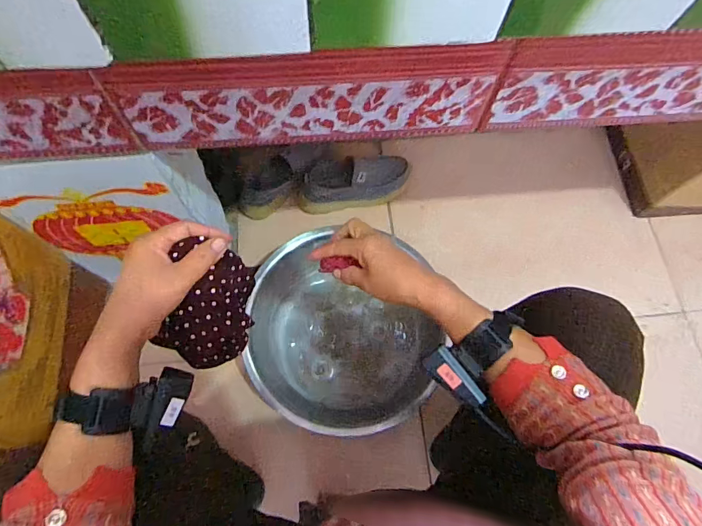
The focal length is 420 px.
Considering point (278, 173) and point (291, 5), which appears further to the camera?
point (278, 173)

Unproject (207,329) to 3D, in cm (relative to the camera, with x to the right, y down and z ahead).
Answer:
(-13.2, 6.1, 38.4)

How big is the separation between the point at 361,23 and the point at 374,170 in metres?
0.63

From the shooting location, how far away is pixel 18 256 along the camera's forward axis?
59.6cm

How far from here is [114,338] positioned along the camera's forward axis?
0.34 metres

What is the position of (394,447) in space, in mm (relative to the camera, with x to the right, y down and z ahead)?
(86, 363, 822)

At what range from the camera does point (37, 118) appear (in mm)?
421

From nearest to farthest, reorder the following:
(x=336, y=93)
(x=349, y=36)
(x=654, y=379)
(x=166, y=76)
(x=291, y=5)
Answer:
1. (x=291, y=5)
2. (x=349, y=36)
3. (x=166, y=76)
4. (x=336, y=93)
5. (x=654, y=379)

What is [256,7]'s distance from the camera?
29.6 cm

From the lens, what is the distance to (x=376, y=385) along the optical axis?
31.87 inches

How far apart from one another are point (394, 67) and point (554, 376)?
1.071ft

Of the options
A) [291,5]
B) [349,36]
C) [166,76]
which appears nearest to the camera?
[291,5]

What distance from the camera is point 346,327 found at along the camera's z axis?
0.85 meters

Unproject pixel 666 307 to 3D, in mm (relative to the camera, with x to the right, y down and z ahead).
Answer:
(679, 95, 899)

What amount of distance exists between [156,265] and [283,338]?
48.5 cm

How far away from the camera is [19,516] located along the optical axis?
29.9 centimetres

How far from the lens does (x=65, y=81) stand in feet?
1.26

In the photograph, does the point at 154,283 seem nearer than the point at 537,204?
Yes

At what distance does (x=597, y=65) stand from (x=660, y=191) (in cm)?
63.3

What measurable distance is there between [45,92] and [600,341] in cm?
61.7

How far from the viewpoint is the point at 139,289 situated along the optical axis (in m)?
0.35

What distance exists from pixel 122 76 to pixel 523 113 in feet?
1.40
